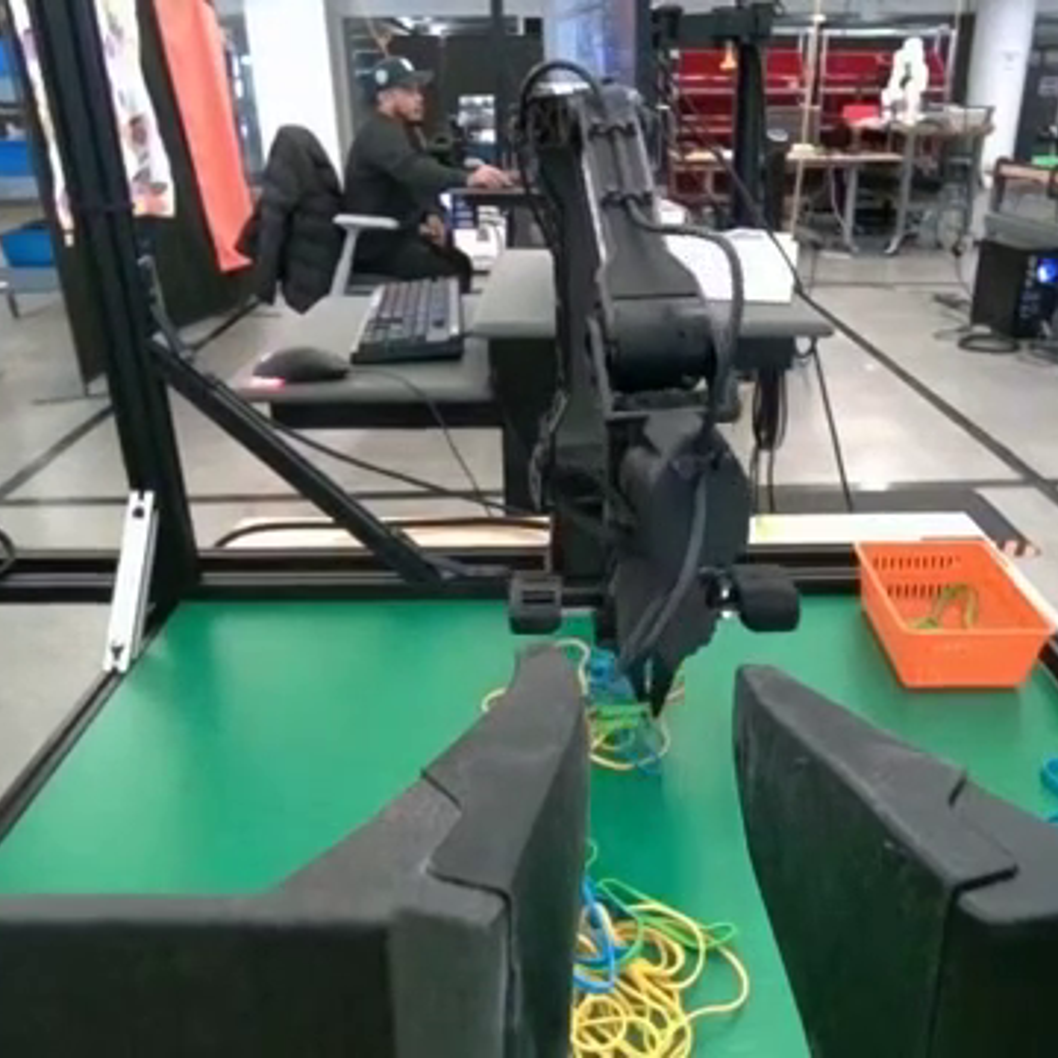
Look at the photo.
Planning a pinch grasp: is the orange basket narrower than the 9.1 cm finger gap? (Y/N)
N
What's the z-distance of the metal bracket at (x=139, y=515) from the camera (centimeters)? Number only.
78.2
